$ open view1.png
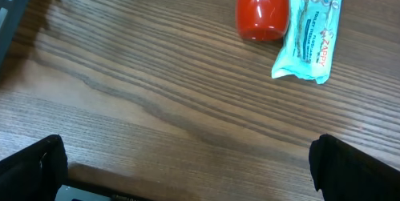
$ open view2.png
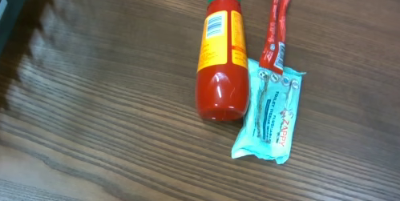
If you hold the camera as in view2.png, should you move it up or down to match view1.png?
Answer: Down
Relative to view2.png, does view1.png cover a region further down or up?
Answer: Down
